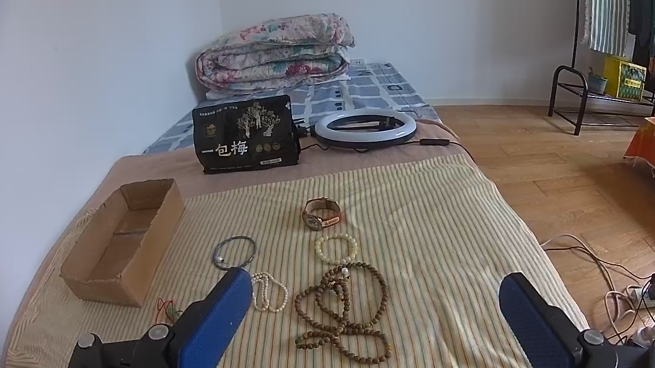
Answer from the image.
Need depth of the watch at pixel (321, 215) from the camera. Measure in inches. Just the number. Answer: 18.7
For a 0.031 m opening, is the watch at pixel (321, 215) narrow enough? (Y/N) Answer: N
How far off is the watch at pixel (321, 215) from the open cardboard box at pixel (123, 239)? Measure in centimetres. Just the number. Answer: 39.6
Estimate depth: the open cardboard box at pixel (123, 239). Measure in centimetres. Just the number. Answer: 41.2
